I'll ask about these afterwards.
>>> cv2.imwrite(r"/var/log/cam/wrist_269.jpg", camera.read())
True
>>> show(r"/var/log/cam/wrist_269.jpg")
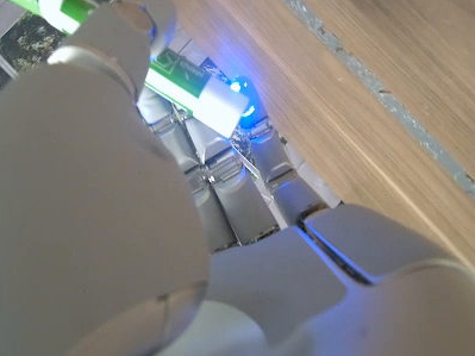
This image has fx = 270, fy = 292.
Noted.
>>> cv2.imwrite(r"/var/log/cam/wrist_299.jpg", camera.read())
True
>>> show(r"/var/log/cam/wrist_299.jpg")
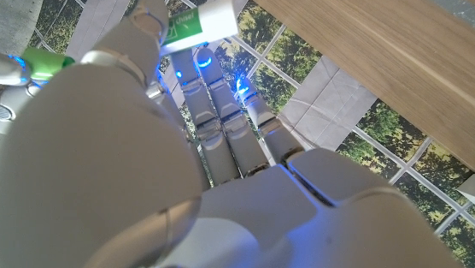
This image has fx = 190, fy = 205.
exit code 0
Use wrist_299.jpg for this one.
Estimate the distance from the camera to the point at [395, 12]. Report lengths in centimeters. 25.0 centimeters
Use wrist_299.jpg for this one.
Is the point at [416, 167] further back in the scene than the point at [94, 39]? no
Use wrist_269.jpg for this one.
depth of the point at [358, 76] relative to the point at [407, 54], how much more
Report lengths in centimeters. 5.6 centimeters
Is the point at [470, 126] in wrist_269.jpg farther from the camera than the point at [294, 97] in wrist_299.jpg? no
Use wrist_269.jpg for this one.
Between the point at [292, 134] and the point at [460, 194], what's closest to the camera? the point at [460, 194]
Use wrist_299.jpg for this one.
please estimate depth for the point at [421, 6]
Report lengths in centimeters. 22.3 centimeters
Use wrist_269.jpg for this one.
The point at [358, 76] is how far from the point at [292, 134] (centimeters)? 22.3 centimeters
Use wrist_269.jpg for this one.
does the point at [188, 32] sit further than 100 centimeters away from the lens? no
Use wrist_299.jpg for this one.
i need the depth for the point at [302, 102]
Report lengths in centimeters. 48.5 centimeters
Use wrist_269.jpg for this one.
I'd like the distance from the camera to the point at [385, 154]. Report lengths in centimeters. 35.0 centimeters
